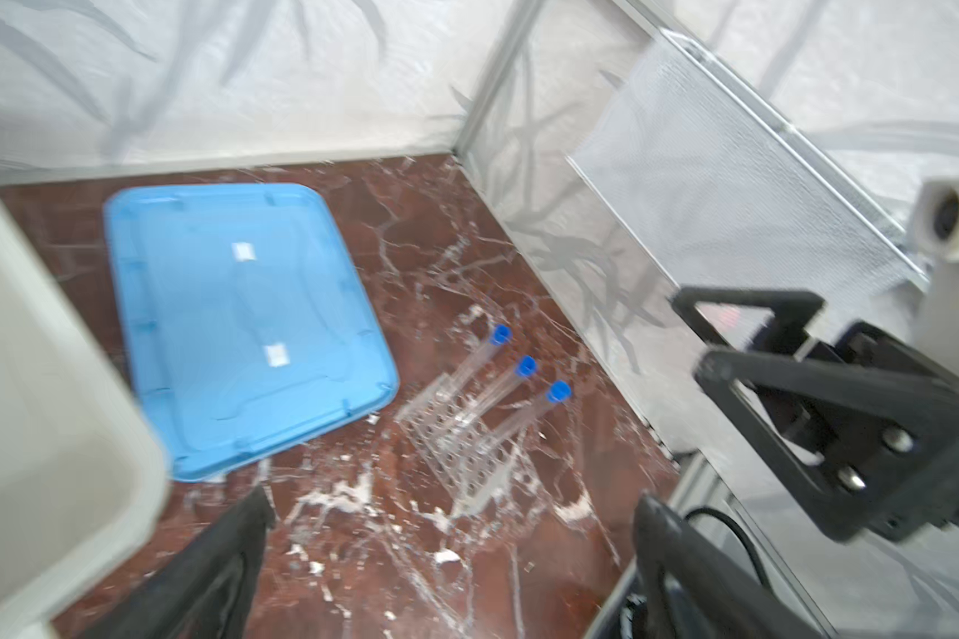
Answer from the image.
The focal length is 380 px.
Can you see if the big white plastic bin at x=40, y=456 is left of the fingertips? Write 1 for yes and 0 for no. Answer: 1
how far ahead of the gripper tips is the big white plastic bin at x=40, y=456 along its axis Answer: Approximately 15.8 cm.
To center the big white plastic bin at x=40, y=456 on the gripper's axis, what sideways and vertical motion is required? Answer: Left: 32.3 cm, down: 14.8 cm.
